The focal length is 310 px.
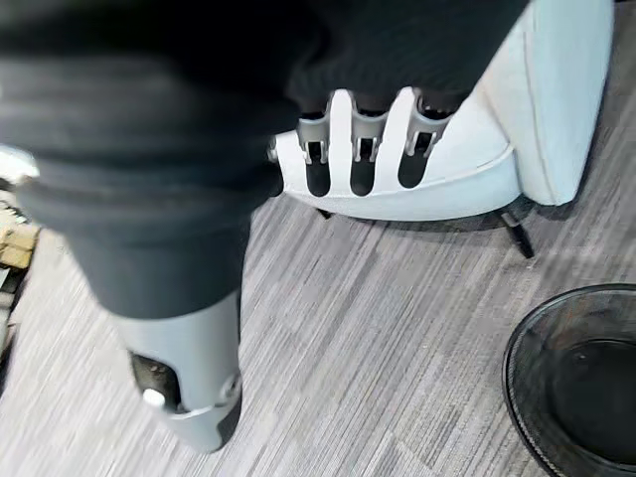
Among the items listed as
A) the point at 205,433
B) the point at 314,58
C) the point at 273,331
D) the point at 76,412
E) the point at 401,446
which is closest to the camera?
the point at 314,58

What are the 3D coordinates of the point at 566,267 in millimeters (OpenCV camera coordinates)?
(449, 25, 536)

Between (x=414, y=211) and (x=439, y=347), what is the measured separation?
28.8 cm

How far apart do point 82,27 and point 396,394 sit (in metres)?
0.70

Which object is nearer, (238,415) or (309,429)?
(238,415)

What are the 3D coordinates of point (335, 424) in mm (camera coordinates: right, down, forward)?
(67, 378, 688)

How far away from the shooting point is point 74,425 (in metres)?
1.50

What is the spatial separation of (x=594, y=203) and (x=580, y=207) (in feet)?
0.07

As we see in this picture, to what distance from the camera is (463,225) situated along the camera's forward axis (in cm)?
67.7

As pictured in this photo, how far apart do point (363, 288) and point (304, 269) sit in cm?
22.0

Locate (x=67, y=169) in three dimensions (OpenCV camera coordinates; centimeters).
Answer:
(-3.4, -1.2, 4.4)

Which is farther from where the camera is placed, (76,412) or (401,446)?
(76,412)

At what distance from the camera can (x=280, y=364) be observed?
0.85 metres

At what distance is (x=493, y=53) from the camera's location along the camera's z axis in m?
0.06

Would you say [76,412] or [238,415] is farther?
[76,412]

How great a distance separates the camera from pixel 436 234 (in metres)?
0.71

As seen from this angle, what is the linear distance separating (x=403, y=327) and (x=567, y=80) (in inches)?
19.32

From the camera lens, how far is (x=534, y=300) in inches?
21.60

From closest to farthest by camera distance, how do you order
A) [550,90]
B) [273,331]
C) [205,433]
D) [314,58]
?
[314,58] → [205,433] → [550,90] → [273,331]

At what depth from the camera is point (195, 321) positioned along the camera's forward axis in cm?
6.6

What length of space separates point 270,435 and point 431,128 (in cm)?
84.1

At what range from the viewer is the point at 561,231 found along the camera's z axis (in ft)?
1.83

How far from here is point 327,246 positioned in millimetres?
913
